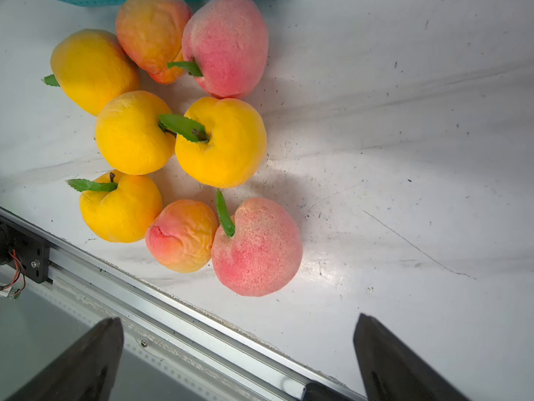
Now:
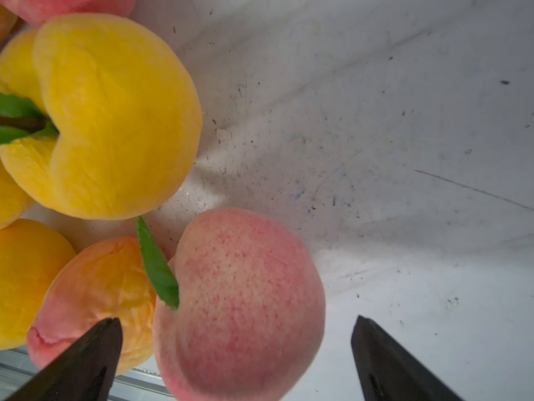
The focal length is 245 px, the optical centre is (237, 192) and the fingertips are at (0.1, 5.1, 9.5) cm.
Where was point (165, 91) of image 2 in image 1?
[259, 140]
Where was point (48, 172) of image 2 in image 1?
[200, 158]
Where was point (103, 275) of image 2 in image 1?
[192, 213]
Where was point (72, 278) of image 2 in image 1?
[178, 209]
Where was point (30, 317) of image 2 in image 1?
[141, 225]
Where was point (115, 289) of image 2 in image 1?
[197, 222]
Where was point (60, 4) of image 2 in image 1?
[226, 92]
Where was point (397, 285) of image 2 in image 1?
[343, 272]
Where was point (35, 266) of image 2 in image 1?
[151, 200]
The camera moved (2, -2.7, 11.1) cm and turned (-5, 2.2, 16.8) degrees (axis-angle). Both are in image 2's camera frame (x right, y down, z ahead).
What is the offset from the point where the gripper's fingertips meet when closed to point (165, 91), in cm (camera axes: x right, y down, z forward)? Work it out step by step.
In image 1: (259, 140)
Lens distortion: small
With the camera's turn undone = (259, 140) rotated by (5, -2.2, -16.8) degrees = (231, 115)
Shift in x = 231 - 165 = 66 px
Pixels from centre = 231 - 237 = -6 px
Depth = (focal length × move right - pixels from centre × move ahead) / shift = (245 × 2 - (-6) × 11.1) / 66 = (490 - (-66.6)) / 66 = 556.6 / 66 = 8.4 cm
Right of the camera ≈ -2.5 cm
Down from the camera ≈ -3.3 cm
Offset = (right, down, depth) - fingertips = (-2.5, -3.3, 8.4) - (0.1, 5.1, 9.5) = (-2.6, -8.4, -1.1) cm
Would closing now pinch that exact spot? no
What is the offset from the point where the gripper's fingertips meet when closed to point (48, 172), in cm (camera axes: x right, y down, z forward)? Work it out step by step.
In image 1: (200, 158)
Lens distortion: small
With the camera's turn undone = (200, 158) rotated by (5, -2.2, -16.8) degrees = (178, 150)
Shift in x = 178 - 48 = 130 px
Pixels from centre = 178 - 237 = -59 px
Depth = (focal length × move right - pixels from centre × move ahead) / shift = (245 × 2 - (-59) × 11.1) / 130 = (490 - (-654.9)) / 130 = 1144.9 / 130 = 8.8 cm
Right of the camera = (x - centre x) × depth / focal length = (48 - 237) × 8.8 / 245 = -6.8 cm
Down from the camera = (y - centre y) × depth / focal length = (172 - 192) × 8.8 / 245 = -0.7 cm
Offset = (right, down, depth) - fingertips = (-6.8, -0.7, 8.8) - (0.1, 5.1, 9.5) = (-6.9, -5.8, -0.7) cm
Would closing now pinch that exact spot? no
